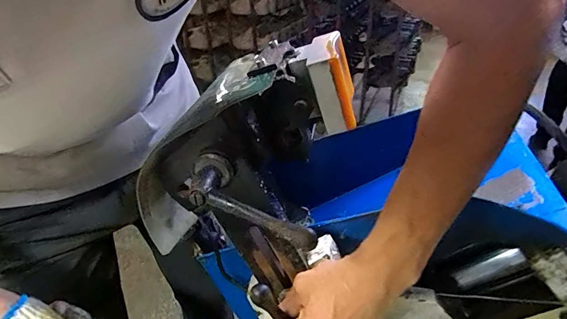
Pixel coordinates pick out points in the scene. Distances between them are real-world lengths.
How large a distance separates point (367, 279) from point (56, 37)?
11.87 inches

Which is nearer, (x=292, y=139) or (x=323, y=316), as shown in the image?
(x=323, y=316)

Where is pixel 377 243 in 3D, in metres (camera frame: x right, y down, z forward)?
(0.087, 0.078, 0.337)

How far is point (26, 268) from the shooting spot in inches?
18.98

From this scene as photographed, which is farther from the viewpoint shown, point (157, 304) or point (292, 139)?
point (157, 304)

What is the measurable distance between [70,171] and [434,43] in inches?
16.53

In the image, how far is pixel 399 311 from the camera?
17.75 inches

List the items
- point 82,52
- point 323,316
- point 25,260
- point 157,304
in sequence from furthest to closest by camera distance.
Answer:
point 157,304, point 25,260, point 323,316, point 82,52

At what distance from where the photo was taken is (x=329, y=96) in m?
0.35

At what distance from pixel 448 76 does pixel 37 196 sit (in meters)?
0.49

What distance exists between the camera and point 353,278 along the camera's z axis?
33.8 centimetres

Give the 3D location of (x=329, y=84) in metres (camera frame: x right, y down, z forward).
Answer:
(0.043, -0.070, 0.342)

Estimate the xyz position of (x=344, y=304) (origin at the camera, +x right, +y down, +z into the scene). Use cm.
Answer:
(5.6, 13.3, 33.4)

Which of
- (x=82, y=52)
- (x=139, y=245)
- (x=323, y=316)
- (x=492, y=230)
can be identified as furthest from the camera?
(x=139, y=245)

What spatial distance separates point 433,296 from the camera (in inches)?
17.06

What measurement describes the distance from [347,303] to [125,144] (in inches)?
12.60

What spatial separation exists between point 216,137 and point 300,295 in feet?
0.60

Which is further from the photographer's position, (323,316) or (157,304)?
(157,304)

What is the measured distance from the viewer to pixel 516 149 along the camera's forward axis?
460 millimetres

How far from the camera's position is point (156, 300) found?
1316mm

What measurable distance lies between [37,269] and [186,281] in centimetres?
27.0

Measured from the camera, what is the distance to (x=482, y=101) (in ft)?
0.98

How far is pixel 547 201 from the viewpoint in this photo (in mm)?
385
